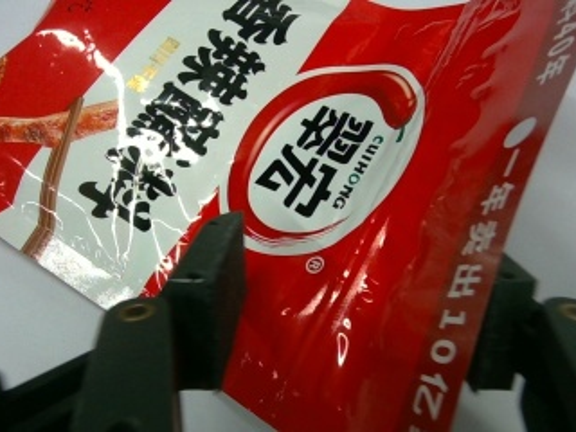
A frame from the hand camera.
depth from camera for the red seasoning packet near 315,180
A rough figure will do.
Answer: The camera sees the red seasoning packet near 315,180 at a depth of 13 cm.
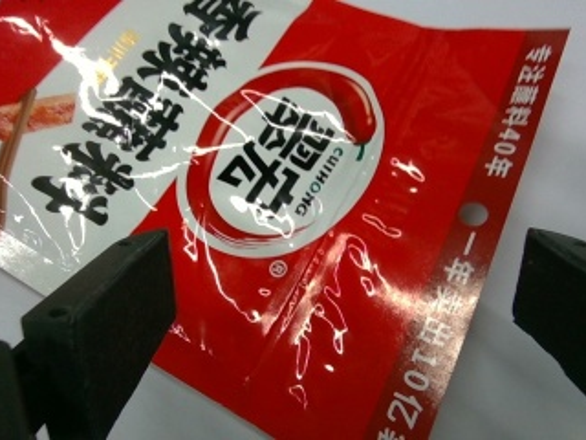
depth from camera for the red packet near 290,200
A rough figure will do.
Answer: The camera sees the red packet near 290,200 at a depth of 13 cm.
